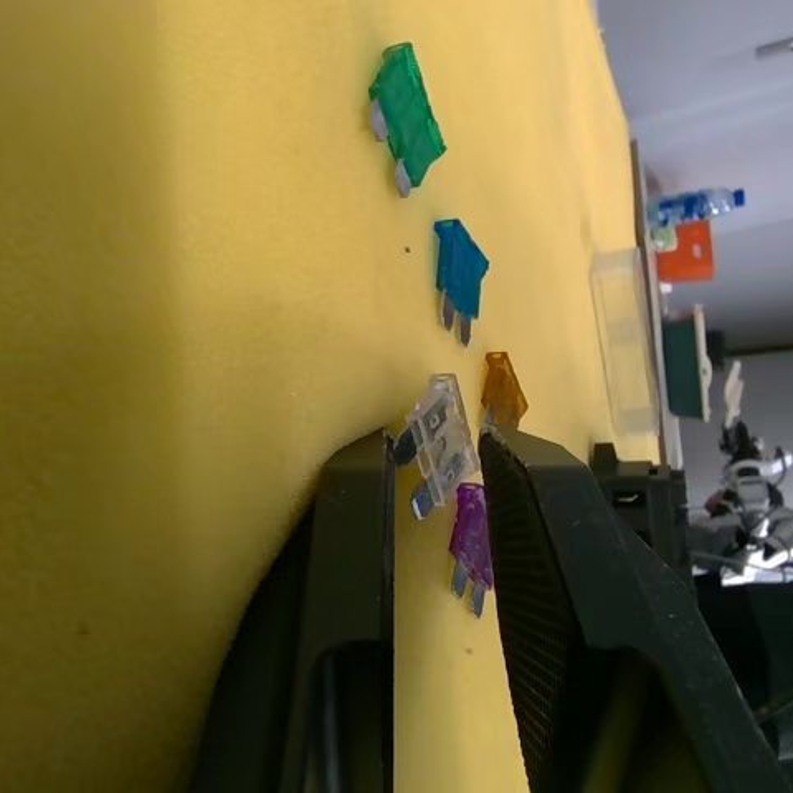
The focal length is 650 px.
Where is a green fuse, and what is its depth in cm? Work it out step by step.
Position in the image: (403, 119)
Edges: (383, 60), (423, 177)
Apparent span = sqrt((423 - 383)^2 + (177 - 60)^2) = 124 px
True span: about 2.0 cm
Distance = focal length * true span / apparent span = 650 * 2.0 / 124 = 10.5 cm
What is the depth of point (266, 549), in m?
0.073
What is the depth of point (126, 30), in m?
0.063
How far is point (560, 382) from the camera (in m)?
0.225
